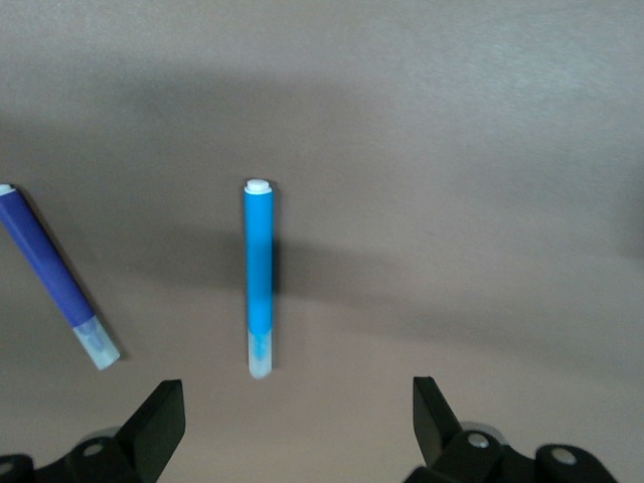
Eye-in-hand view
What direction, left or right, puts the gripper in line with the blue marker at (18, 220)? Left.
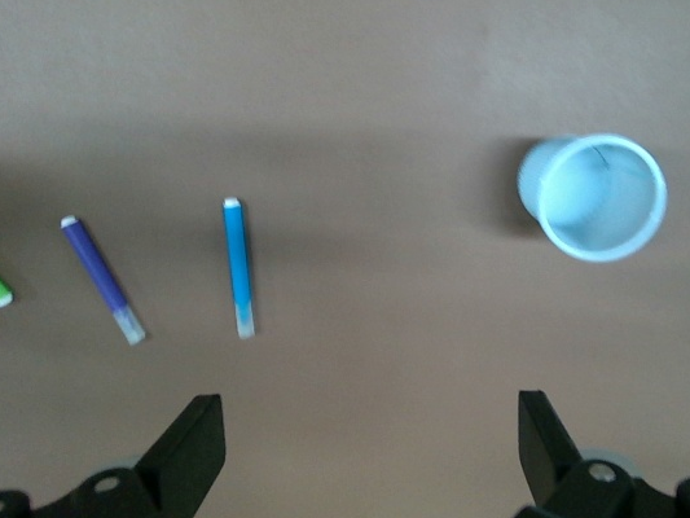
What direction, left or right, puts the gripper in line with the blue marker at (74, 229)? Left.
